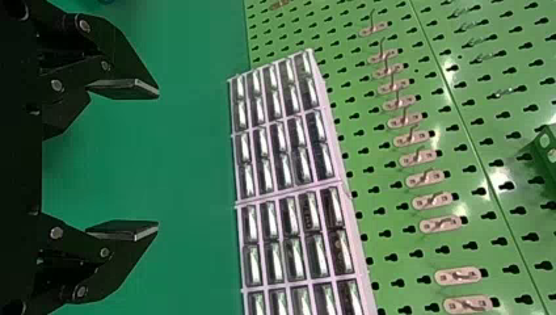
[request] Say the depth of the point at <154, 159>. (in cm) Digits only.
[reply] 42.4
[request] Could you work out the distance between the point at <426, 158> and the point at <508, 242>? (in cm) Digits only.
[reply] 21.4
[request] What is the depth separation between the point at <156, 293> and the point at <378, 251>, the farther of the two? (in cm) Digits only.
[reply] 24.2
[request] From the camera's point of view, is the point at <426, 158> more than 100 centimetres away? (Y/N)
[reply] N
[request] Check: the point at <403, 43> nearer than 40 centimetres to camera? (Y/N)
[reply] N
